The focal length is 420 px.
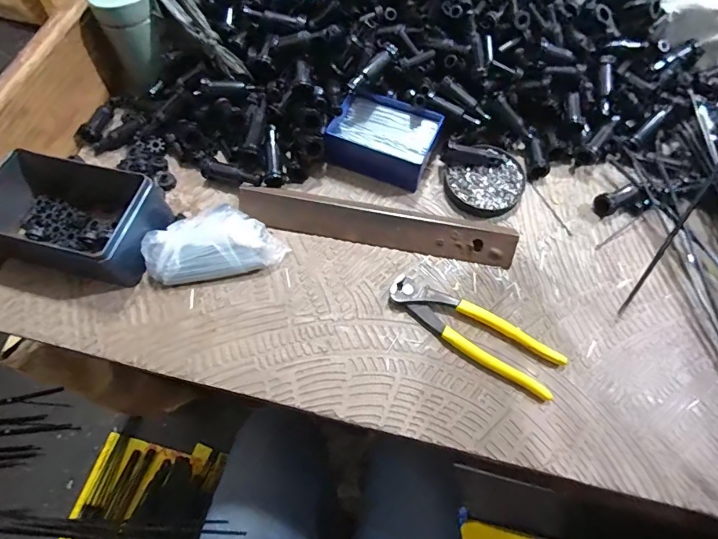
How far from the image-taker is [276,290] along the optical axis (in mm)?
416

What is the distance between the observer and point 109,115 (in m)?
0.506

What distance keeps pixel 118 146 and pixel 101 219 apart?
0.114 metres

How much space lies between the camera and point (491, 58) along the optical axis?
47.0 cm

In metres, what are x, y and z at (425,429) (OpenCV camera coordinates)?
(0.058, 0.138, 0.361)

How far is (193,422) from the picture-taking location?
119.7cm

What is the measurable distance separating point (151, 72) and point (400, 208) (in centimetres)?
33.7

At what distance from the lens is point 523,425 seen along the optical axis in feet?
1.188

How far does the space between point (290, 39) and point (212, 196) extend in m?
0.188

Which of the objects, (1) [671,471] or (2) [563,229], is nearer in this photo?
(1) [671,471]

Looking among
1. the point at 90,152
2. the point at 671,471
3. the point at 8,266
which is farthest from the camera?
the point at 90,152

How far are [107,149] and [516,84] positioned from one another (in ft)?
1.583

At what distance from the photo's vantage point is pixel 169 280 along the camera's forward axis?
41.1 centimetres

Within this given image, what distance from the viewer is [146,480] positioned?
3.342 ft

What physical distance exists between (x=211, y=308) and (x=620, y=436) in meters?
0.388

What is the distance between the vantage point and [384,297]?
1.357 ft

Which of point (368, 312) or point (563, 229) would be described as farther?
point (563, 229)

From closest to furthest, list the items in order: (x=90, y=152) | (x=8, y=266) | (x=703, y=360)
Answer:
1. (x=703, y=360)
2. (x=8, y=266)
3. (x=90, y=152)

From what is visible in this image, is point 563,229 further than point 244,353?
Yes

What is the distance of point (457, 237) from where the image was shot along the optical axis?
0.420m

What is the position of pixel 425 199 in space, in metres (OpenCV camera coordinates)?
(0.075, -0.078, 0.467)

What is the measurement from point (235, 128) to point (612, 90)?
425 millimetres

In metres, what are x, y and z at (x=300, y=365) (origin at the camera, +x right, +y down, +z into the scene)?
(-0.054, 0.088, 0.383)
